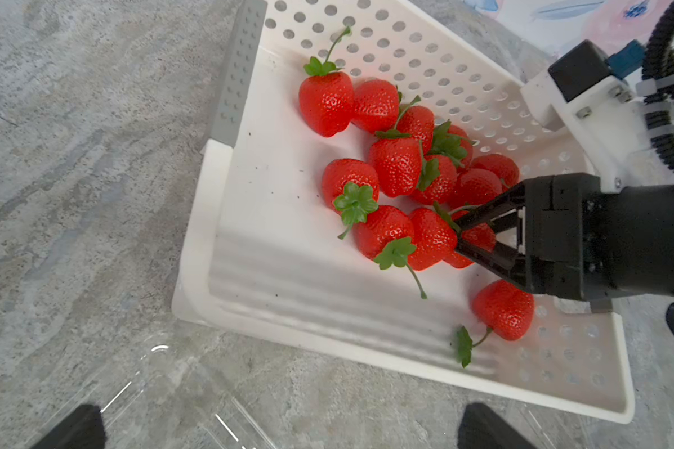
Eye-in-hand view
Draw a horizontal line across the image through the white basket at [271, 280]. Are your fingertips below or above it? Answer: In the image, the fingertips are below the white basket at [271, 280].
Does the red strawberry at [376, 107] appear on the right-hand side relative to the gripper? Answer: Yes
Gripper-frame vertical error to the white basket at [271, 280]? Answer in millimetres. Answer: Move 57 millimetres down.
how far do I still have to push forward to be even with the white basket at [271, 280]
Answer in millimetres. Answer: About 126 millimetres, forward only.
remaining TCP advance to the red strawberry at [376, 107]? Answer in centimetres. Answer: About 21.5 centimetres.
